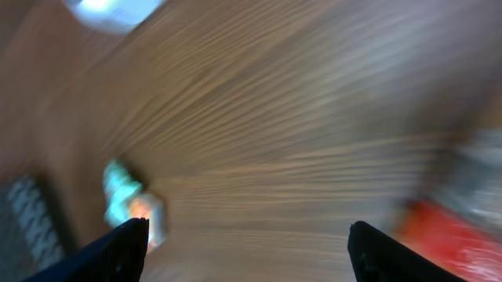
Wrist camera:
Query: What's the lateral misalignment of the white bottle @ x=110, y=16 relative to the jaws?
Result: Left 16.7cm.
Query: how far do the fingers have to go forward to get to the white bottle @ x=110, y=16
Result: About 26.3cm.
